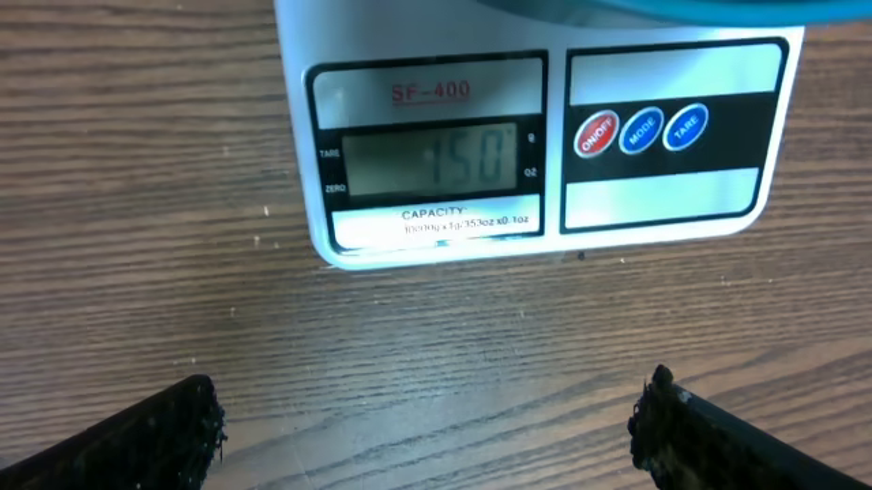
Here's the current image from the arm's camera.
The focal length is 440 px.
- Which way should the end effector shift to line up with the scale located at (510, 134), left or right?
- Right
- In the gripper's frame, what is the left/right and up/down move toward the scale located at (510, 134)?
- Right by 2.2 centimetres, then up by 4.4 centimetres
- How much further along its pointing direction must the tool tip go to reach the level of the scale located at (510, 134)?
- 6.3 centimetres
